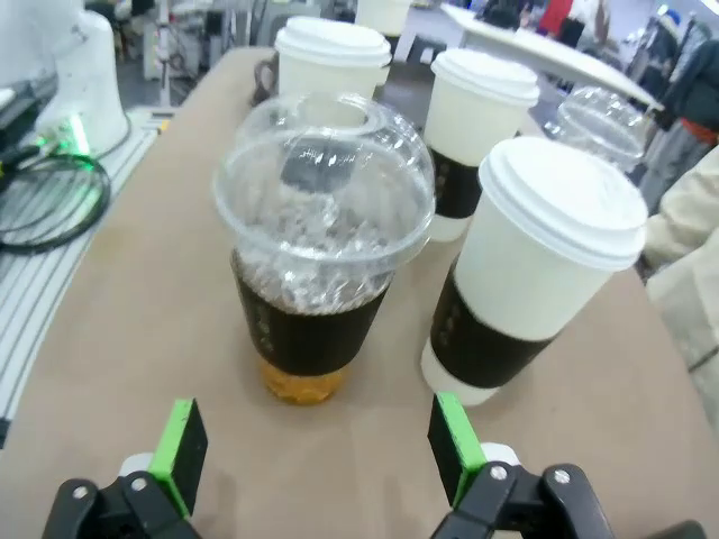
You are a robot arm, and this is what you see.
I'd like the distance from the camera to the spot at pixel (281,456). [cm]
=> 22.4 cm
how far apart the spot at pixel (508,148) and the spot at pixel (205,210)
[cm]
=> 28.2 cm
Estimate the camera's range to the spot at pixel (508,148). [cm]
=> 17.8 cm
